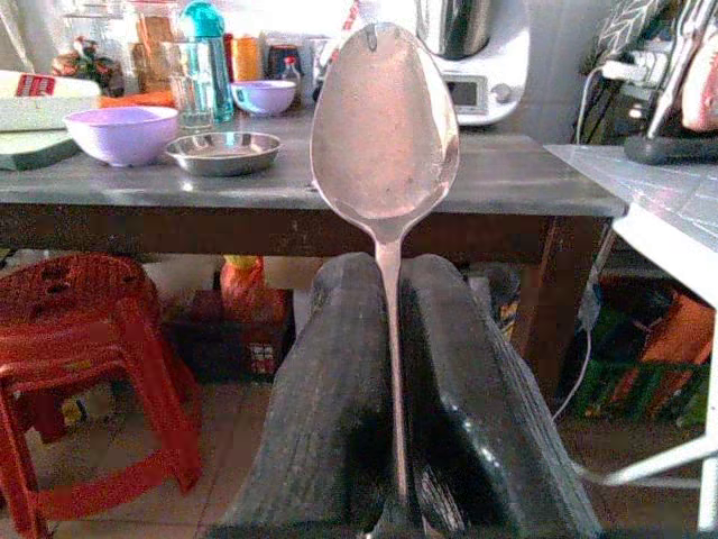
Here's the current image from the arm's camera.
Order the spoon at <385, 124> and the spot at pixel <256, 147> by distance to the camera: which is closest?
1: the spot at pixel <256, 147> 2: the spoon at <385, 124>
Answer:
2
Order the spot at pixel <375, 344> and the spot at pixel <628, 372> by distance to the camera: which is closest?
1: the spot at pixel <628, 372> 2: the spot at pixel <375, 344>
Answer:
2
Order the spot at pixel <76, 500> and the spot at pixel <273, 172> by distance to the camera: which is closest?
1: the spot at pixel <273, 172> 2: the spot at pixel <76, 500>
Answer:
1
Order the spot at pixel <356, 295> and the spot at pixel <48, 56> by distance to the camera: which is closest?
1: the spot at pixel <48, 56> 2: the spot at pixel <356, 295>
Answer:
2
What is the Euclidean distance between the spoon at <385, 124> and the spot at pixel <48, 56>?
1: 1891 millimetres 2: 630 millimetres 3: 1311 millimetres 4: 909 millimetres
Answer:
3
